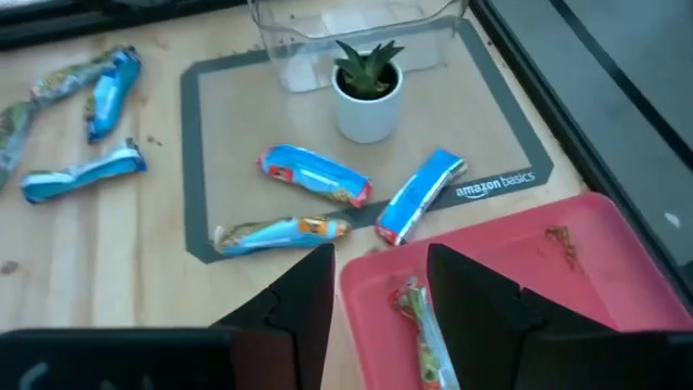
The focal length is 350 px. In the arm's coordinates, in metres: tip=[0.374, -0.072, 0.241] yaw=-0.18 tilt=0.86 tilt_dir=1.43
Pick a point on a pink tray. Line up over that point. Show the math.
Pink tray: at (521, 271)
Going straight down, the gripper lands at: (371, 345)
Gap right in the picture ~ 0.151 m
Gap up in the picture ~ 0.068 m
Picture right, in the arm's axes = (cos(yaw), sin(yaw)) = (cos(-0.18), sin(-0.18)) = (0.984, -0.179)
Picture up, in the arm's axes = (-sin(yaw), cos(yaw)) = (0.179, 0.984)
Move = gap right * picture right + gap up * picture up = 0.151 * (0.984, -0.179) + 0.068 * (0.179, 0.984) = (0.161, 0.040) m
Target = tip + move = (0.374, -0.072) + (0.161, 0.040) = (0.535, -0.032) m
Distance to move = sqrt(0.161**2 + 0.040**2) = 0.166 m
Already lined up (within 0.02 m)? 0.166 >= 0.02, so no
